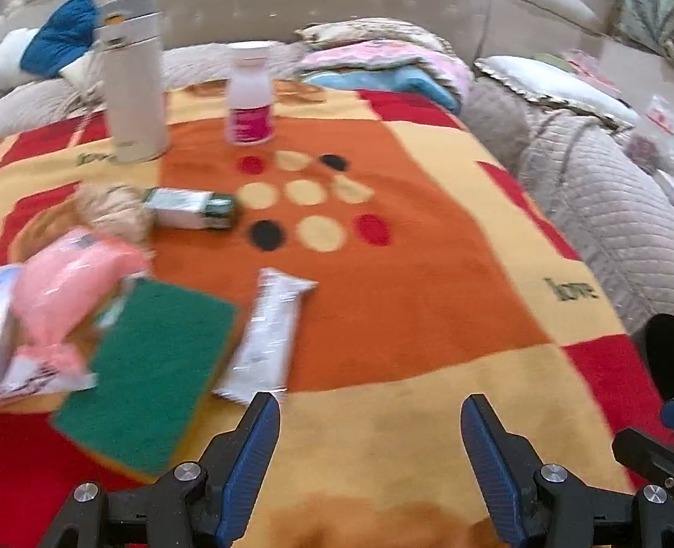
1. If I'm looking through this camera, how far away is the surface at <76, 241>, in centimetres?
Approximately 17.6 centimetres.
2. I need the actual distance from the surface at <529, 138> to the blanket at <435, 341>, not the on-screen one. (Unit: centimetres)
Approximately 114.1 centimetres.
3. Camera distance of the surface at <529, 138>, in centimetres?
105.2 centimetres from the camera.
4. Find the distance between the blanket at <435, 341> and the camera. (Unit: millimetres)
The camera is 208 millimetres from the blanket at <435, 341>.
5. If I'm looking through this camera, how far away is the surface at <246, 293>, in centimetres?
I'd say 22.1 centimetres.
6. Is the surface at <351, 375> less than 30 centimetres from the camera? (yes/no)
yes
